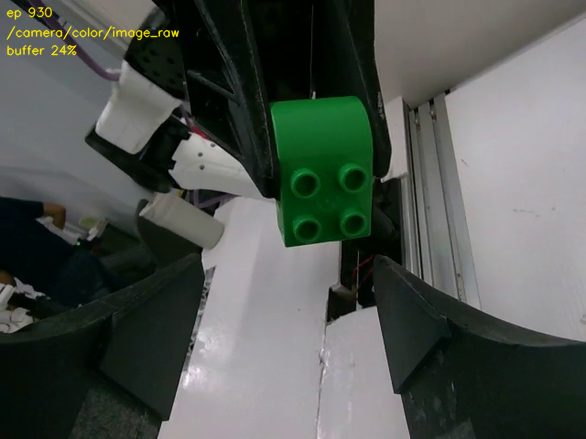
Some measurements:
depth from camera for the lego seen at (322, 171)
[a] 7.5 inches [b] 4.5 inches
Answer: [b] 4.5 inches
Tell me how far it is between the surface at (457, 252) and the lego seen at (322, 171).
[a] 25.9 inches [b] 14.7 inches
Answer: [b] 14.7 inches
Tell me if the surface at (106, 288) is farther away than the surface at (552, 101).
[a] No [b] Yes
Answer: [b] Yes
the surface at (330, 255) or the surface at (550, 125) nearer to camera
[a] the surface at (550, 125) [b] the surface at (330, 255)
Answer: [a] the surface at (550, 125)
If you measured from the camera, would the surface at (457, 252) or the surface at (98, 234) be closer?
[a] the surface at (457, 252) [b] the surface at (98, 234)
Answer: [a] the surface at (457, 252)
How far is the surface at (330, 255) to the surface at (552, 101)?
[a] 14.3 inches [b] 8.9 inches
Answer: [a] 14.3 inches
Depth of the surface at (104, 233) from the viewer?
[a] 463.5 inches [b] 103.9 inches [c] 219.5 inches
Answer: [b] 103.9 inches
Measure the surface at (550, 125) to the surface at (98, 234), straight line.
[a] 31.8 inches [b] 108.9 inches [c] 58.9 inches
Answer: [b] 108.9 inches
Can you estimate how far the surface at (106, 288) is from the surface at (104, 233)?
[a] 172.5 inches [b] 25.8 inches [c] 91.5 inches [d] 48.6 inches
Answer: [b] 25.8 inches
